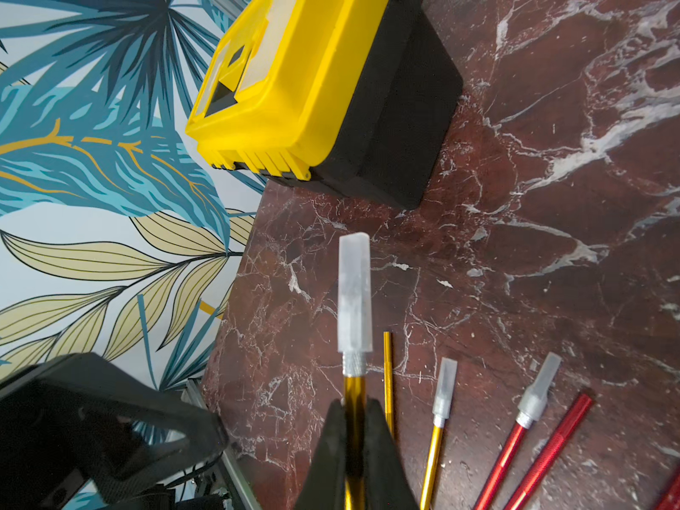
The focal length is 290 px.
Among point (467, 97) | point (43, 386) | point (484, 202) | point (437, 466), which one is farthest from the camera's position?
point (467, 97)

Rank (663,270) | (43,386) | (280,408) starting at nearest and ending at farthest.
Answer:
(43,386) → (663,270) → (280,408)

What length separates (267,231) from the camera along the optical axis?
55.6 cm

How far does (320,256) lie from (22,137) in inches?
19.10

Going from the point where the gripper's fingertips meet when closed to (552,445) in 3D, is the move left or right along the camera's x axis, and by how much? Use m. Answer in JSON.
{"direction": "right", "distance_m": 0.124}

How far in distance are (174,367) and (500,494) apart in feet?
2.078

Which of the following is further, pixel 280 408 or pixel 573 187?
pixel 280 408

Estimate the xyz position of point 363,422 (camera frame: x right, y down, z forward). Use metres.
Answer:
(0.007, 0.048, 0.088)

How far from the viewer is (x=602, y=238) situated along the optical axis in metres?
0.179

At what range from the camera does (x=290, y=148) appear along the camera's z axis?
20.0cm

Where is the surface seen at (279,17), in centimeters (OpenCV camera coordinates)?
(-4.6, -17.3, 22.3)

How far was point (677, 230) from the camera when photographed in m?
0.155

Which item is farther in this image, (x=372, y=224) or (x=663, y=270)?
(x=372, y=224)

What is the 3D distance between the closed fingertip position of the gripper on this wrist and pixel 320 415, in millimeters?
258

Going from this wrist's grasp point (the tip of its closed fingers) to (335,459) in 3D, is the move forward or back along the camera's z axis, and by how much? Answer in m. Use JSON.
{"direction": "back", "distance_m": 0.026}

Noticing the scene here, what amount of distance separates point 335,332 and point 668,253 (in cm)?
28.3

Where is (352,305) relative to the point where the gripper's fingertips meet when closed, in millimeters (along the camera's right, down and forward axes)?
(-1, -33, 2)

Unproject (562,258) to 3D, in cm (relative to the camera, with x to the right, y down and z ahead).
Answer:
(15.6, 0.2, 19.3)

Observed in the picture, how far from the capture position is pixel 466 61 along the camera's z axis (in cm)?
30.3

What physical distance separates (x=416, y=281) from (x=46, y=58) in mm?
639

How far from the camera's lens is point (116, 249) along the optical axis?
540mm

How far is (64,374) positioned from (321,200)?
35.1cm

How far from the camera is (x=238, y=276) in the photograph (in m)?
0.599

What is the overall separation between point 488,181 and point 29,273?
26.29 inches

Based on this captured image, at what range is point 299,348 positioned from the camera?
1.262 feet

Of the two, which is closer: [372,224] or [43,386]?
[43,386]

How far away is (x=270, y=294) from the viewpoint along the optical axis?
47.9 centimetres
